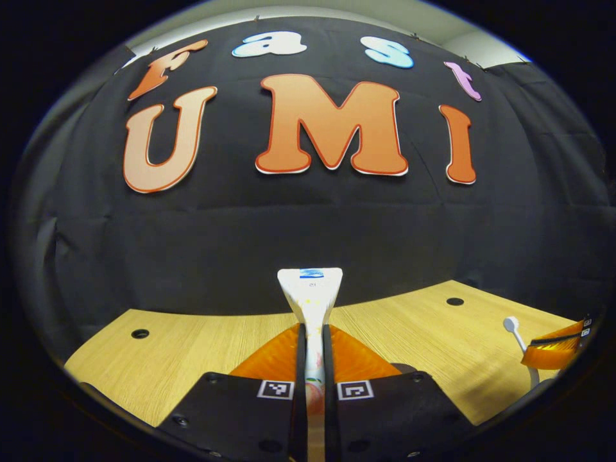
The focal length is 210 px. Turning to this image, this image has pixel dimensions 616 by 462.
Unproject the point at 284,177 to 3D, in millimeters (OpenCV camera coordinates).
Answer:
(-54, -141, 459)

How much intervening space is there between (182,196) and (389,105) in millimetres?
618

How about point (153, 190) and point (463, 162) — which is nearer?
point (153, 190)

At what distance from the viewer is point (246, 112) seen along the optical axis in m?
0.41

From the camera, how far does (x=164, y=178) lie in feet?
1.37

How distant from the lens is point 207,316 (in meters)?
0.49

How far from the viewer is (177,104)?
37.8 centimetres

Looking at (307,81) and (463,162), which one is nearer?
(307,81)

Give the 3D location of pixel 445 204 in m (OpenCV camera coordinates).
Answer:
(0.414, -0.094, 0.516)

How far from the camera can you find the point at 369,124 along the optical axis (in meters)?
0.45

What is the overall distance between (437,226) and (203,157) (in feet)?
2.21

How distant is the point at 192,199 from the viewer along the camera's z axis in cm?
44.1

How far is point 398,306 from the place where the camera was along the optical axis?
0.48m

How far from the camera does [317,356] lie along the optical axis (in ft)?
0.32

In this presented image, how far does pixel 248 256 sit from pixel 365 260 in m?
0.30

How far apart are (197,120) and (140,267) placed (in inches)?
19.45
